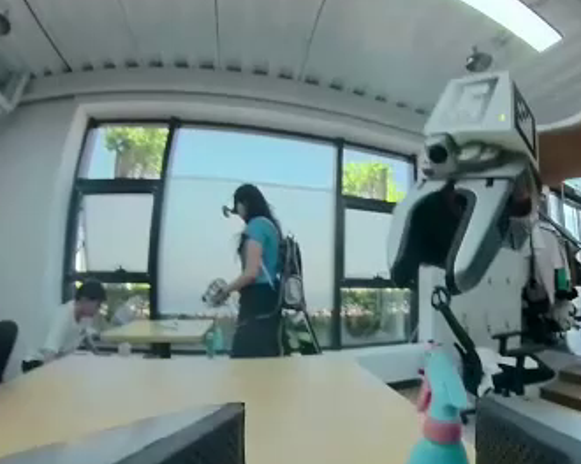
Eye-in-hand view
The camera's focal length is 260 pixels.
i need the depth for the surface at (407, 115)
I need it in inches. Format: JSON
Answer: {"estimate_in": 101.6}
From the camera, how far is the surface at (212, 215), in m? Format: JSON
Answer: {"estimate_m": 2.616}
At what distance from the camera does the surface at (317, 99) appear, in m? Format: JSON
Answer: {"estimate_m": 2.471}
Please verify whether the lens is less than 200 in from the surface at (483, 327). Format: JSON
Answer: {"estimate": true}
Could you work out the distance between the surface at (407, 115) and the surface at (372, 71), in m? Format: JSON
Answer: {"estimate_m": 0.685}
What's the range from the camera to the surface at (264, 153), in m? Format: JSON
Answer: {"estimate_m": 2.780}
